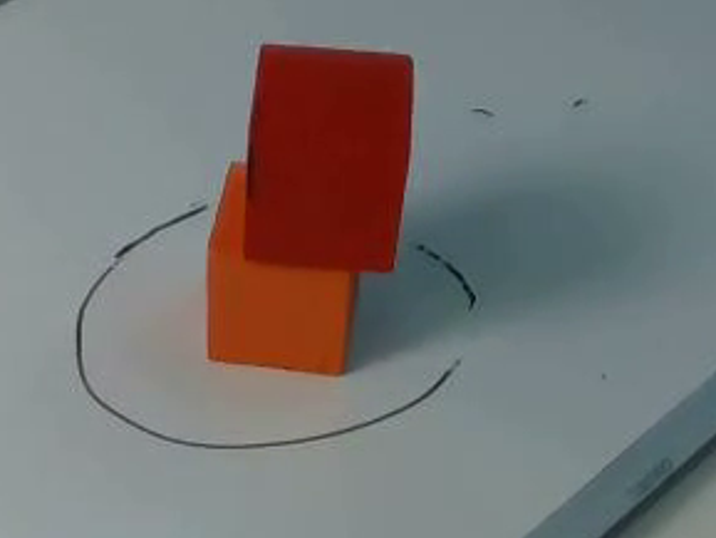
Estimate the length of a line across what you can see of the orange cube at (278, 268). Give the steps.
Real size ≈ 4.9 cm
Opposite edges: (209, 260), (357, 278)
Size in pixels = √((357 − 209)² + (278 − 260)²) = 149 px
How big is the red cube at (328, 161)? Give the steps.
Real size ≈ 6.8 cm
Opposite edges: (321, 267), (337, 49)
Size in pixels = √((337 − 321)² + (267 − 49)²) = 219 px
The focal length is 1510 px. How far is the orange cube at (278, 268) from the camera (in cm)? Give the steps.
Distance = focal length × real size / size in pixels = 1510 × 4.9 / 149 = 49.7 cm
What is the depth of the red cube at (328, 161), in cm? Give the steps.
Distance = focal length × real size / size in pixels = 1510 × 6.8 / 219 = 46.9 cm
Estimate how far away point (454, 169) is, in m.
0.61
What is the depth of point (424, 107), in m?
0.64
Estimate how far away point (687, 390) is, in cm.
53.2
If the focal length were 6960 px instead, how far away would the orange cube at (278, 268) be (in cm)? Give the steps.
Distance = focal length × real size / size in pixels = 6960 × 4.9 / 149 = 228.9 cm
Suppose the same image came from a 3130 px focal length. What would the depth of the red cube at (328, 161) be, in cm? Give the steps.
Distance = focal length × real size / size in pixels = 3130 × 6.8 / 219 = 97.2 cm
